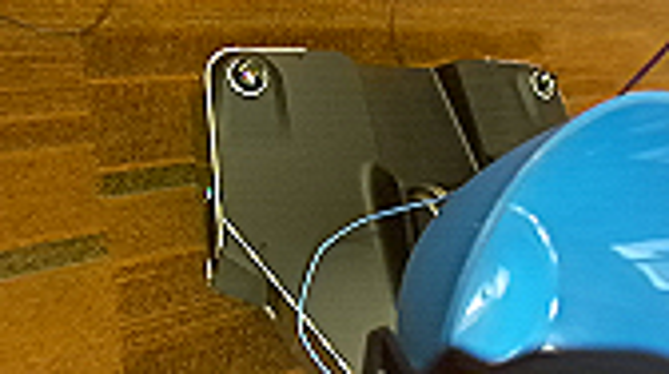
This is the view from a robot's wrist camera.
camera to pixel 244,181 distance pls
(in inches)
17.3 in
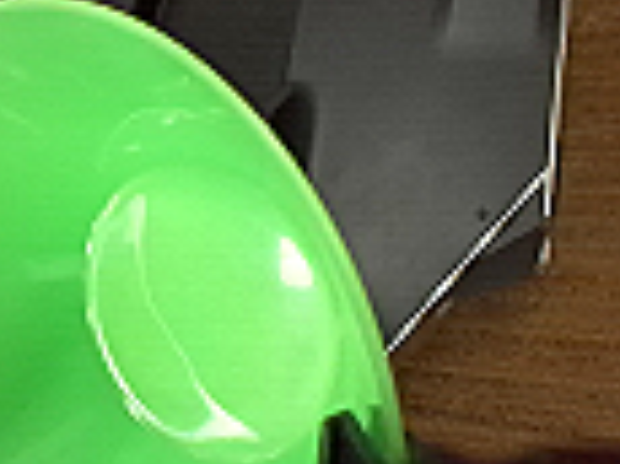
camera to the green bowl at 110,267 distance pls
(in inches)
7.3 in
